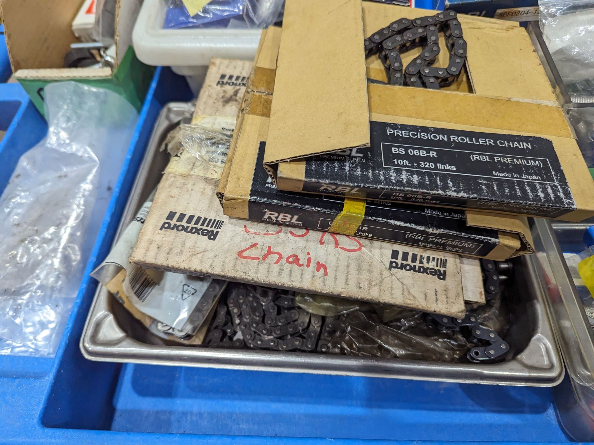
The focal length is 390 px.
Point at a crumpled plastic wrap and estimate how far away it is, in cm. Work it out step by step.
Pixel: (410, 332)
Opposite edges: (331, 337), (506, 328)
Span in the image = sqrt((506 - 331)^2 + (337 - 328)^2) = 175 px
Real span: about 13.2 cm
Depth = focal length * real span / span in the image = 390 * 13.2 / 175 = 29.4 cm
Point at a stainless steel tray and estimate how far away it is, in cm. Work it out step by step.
Pixel: (151, 349)
Opposite edges: (98, 292), (561, 363)
Span in the image = sqrt((561 - 98)^2 + (363 - 292)^2) = 468 px
Real span: about 32.0 cm
Depth = focal length * real span / span in the image = 390 * 32.0 / 468 = 26.7 cm
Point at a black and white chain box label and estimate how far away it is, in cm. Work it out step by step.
Pixel: (448, 171)
Opposite edges: (306, 163), (565, 178)
Span in the image = sqrt((565 - 306)^2 + (178 - 163)^2) = 259 px
Real span: about 14.3 cm
Depth = focal length * real span / span in the image = 390 * 14.3 / 259 = 21.5 cm
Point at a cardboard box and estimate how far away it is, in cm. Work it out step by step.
Pixel: (289, 250)
Opposite edges: (154, 200), (479, 299)
Span in the image = sqrt((479 - 154)^2 + (299 - 200)^2) = 340 px
Real span: about 21.8 cm
Depth = focal length * real span / span in the image = 390 * 21.8 / 340 = 25.0 cm
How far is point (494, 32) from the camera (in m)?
0.28
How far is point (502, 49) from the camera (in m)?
0.27
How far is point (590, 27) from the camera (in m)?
0.30
